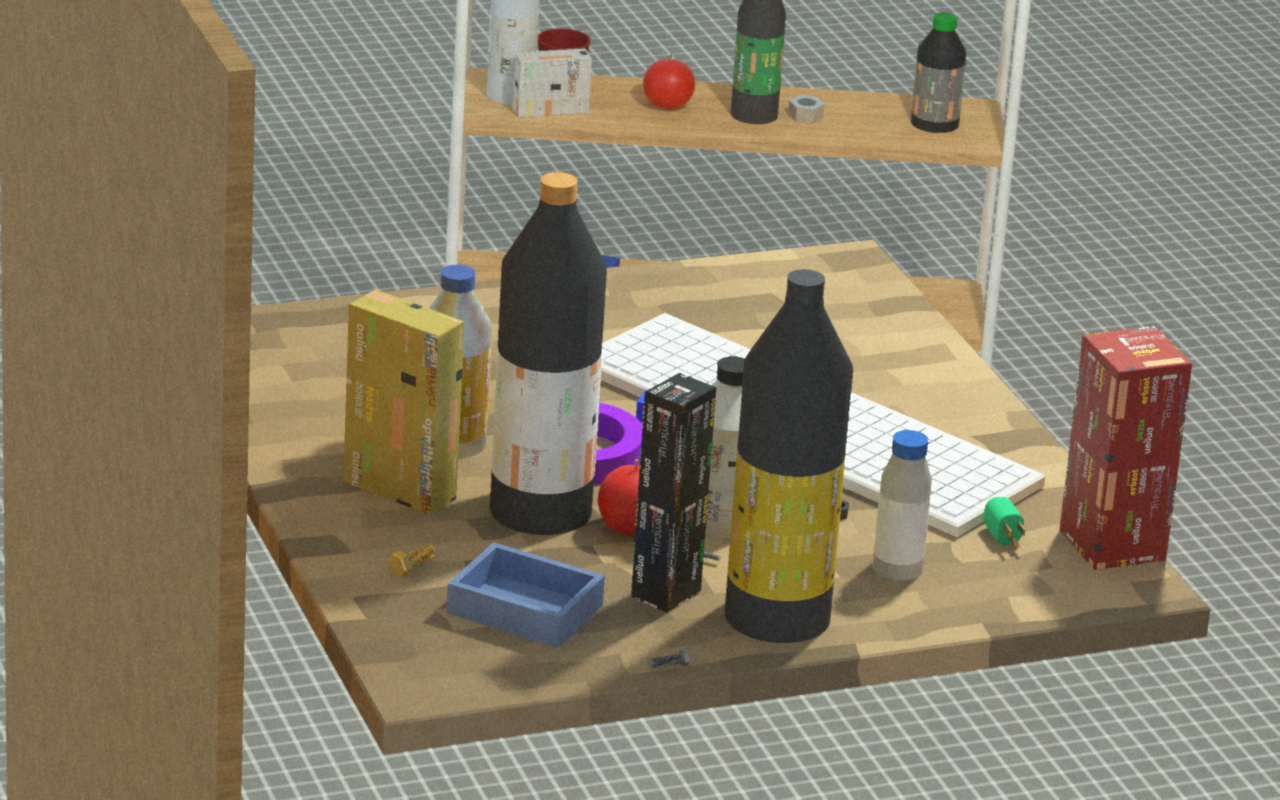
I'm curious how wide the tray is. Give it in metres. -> Around 0.12 m
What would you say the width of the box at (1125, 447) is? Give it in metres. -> Around 0.09 m
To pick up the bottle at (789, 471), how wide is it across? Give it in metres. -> Around 0.09 m
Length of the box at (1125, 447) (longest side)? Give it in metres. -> Around 0.21 m
